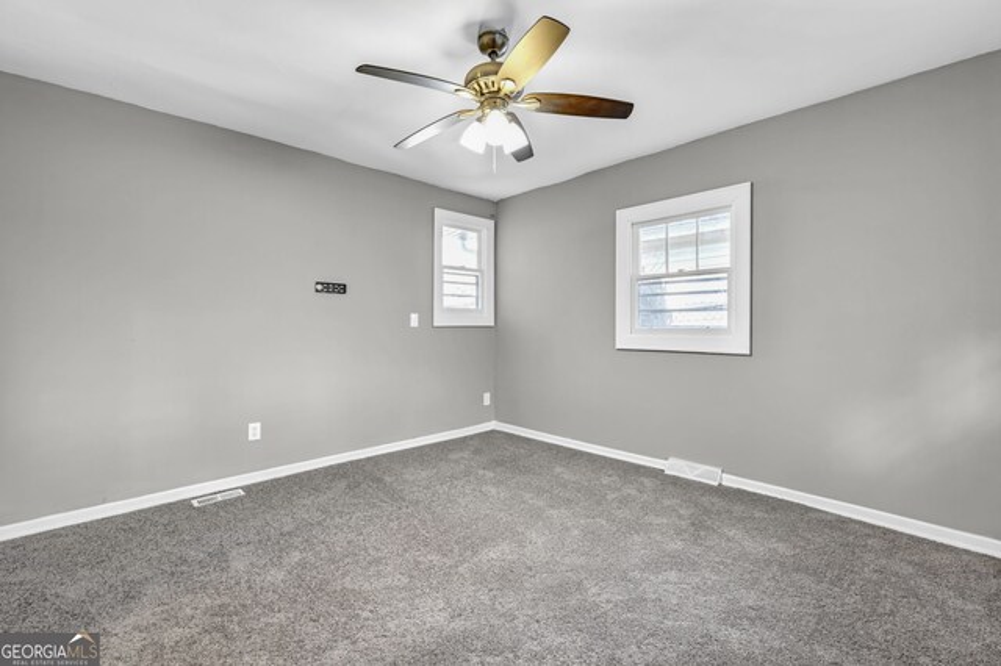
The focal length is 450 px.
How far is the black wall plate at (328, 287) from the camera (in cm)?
370.9
